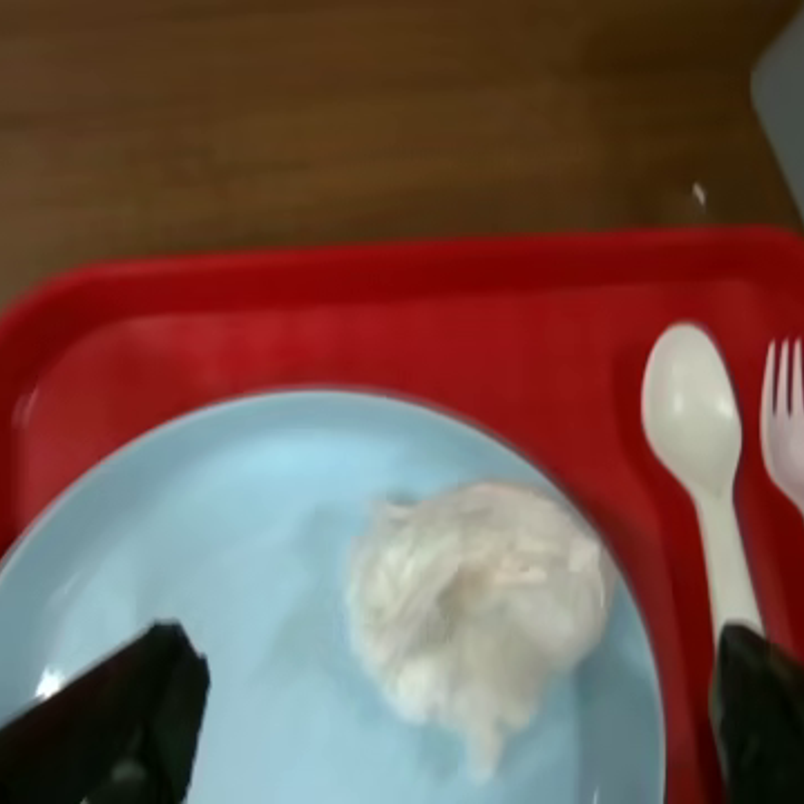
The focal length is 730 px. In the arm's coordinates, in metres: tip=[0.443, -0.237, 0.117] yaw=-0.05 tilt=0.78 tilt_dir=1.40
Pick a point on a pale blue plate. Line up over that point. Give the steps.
Pale blue plate: at (202, 532)
Where the gripper would land: (409, 652)
Error right in the picture ≈ -0.060 m
Error up in the picture ≈ 0.031 m
Picture right, in the arm's axes = (cos(yaw), sin(yaw)) = (cos(-0.05), sin(-0.05)) = (0.999, -0.050)
Picture up, in the arm's axes = (-sin(yaw), cos(yaw)) = (0.050, 0.999)
Move = error right · picture right + error up · picture up = -0.060 · (0.999, -0.050) + 0.031 · (0.050, 0.999) = (-0.058, 0.034) m
Target = tip + move = (0.443, -0.237) + (-0.058, 0.034) = (0.385, -0.203) m
Length of the move = √((-0.058)² + 0.034²) = 0.067 m
Lined up before moving (within 0.02 m)? 0.067 ≥ 0.02, so no
